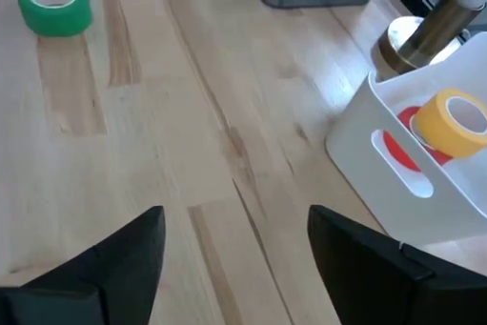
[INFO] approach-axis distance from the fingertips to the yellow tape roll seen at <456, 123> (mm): 167
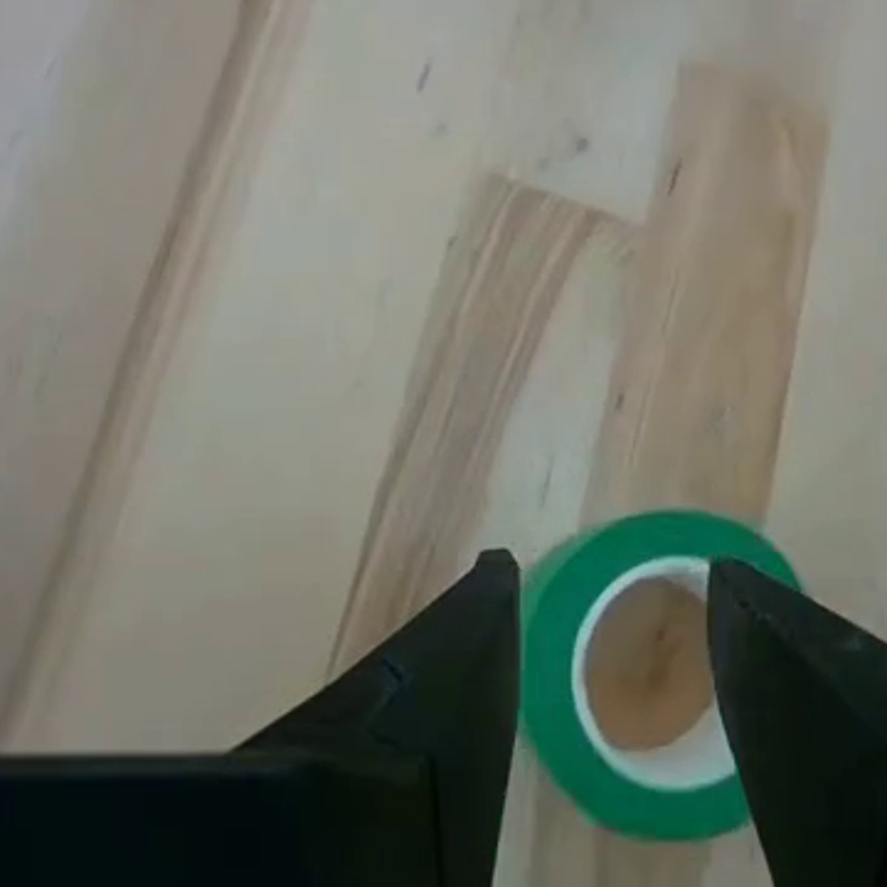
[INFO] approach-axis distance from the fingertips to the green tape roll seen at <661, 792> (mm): 27
